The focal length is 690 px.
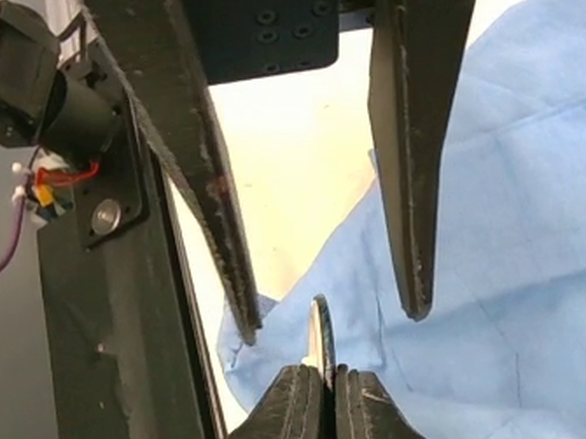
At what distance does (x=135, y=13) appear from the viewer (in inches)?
5.41

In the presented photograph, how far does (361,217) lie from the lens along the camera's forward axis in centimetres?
40.0

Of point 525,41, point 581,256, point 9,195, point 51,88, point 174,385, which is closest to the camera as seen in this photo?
point 581,256

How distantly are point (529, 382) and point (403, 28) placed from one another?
0.26 meters

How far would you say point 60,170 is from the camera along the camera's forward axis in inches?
23.39

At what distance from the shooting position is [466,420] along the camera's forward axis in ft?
0.91

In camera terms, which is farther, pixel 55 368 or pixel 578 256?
pixel 55 368

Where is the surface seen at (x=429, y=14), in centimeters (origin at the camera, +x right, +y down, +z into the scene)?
(2.8, -4.2, 14.3)

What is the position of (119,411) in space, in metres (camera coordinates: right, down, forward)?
(-0.127, 0.142, 0.504)

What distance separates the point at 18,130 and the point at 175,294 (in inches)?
6.62

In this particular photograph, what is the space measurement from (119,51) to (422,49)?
0.06 meters

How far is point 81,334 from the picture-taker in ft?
1.81

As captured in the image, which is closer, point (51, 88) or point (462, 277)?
point (462, 277)

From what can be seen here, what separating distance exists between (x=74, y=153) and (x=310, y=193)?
8.49 inches

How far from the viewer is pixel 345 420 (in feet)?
0.35

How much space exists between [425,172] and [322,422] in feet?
0.21

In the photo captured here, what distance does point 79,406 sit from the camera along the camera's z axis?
0.53 meters

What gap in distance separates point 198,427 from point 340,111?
239mm

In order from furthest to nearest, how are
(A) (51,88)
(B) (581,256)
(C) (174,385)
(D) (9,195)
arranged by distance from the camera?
(D) (9,195), (A) (51,88), (C) (174,385), (B) (581,256)

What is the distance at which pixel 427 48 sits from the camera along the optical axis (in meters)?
0.15

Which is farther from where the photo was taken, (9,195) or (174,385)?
(9,195)

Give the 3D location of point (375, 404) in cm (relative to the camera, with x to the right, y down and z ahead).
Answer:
(1.3, 3.0, 11.0)

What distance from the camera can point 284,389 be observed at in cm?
12.0
